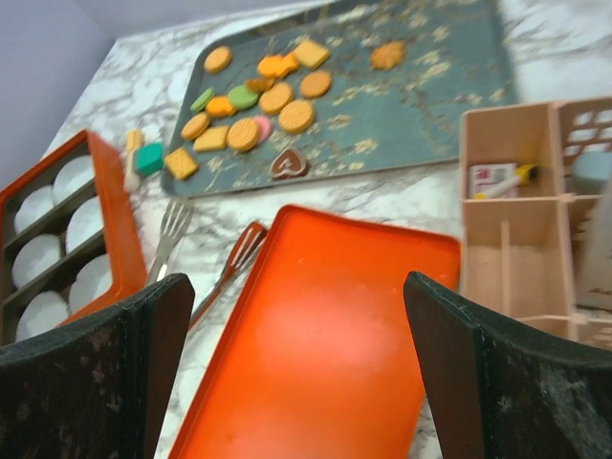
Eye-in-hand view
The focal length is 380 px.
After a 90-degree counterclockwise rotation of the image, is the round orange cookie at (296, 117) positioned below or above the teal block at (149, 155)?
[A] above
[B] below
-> [A]
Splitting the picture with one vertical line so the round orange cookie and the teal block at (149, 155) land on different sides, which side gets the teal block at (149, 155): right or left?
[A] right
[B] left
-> [B]
